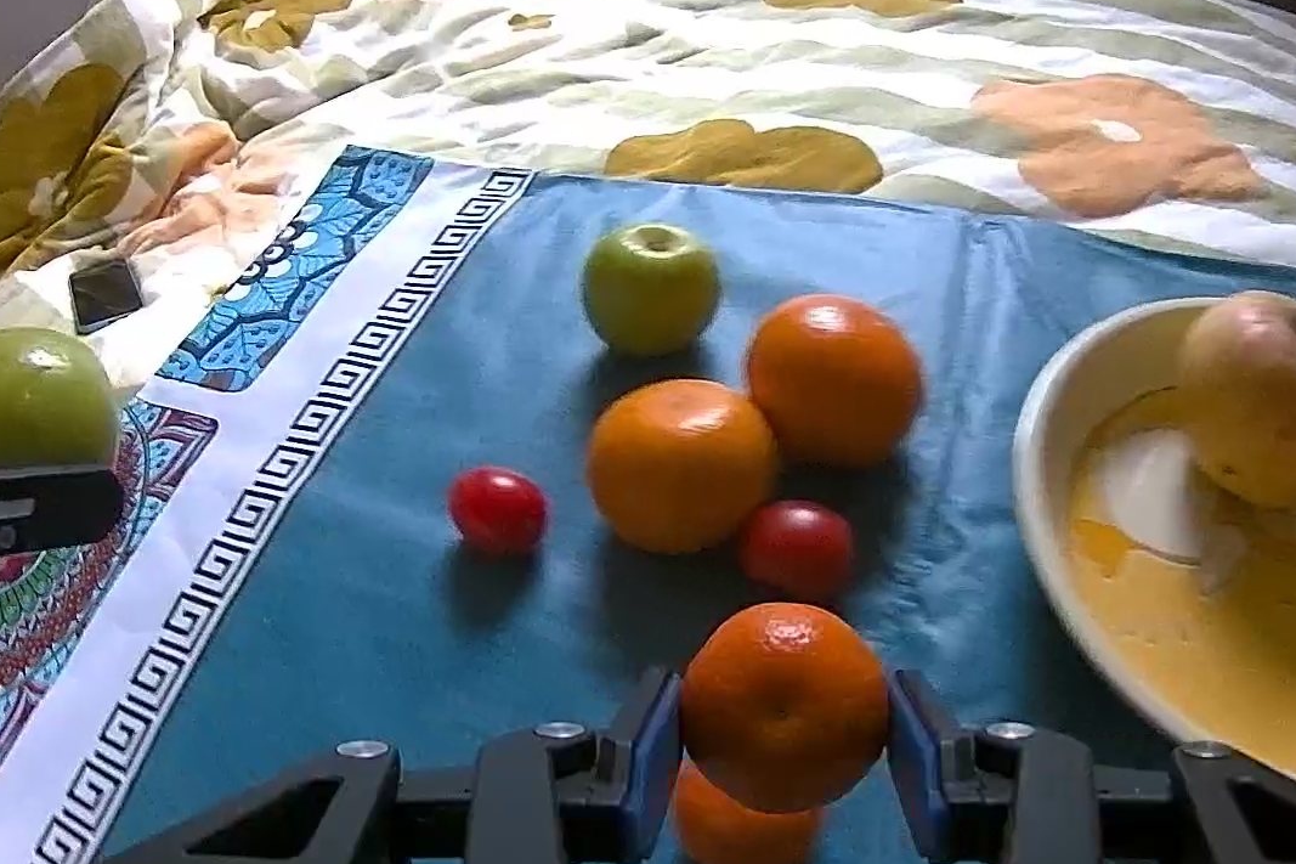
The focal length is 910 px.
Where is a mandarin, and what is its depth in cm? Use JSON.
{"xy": [781, 713], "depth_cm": 12.7}
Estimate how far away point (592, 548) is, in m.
0.292
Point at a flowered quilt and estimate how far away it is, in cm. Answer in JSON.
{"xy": [1139, 109], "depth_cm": 83.2}
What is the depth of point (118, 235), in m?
0.799
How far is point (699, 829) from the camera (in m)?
0.207
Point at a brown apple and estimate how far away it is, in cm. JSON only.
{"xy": [1282, 395], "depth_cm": 24.4}
